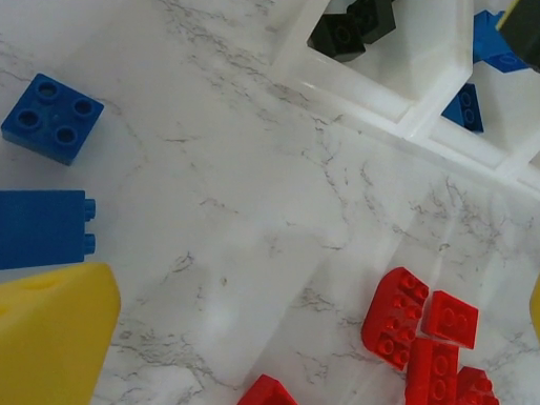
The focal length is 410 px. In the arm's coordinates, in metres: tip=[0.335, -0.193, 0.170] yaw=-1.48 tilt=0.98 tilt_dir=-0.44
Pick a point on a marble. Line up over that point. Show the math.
Marble: pixel (254, 219)
Where the gripper would land: (147, 278)
Offset right in the image ≈ 0.061 m
Offset up in the image ≈ 0.038 m
Image right, in the arm's axes = (cos(yaw), sin(yaw)) = (cos(-1.48), sin(-1.48)) = (0.091, -0.996)
Image up, in the arm's axes = (-sin(yaw), cos(yaw)) = (0.996, 0.091)
Move = offset right × image right + offset up × image up = 0.061 × (0.091, -0.996) + 0.038 × (0.996, 0.091) = (0.043, -0.057) m
New position = tip + move = (0.335, -0.193) + (0.043, -0.057) = (0.378, -0.250) m
Length of the move = √(0.043² + (-0.057)²) = 0.071 m
Lined up already (within 0.02 m)? 0.071 ≥ 0.02, so no
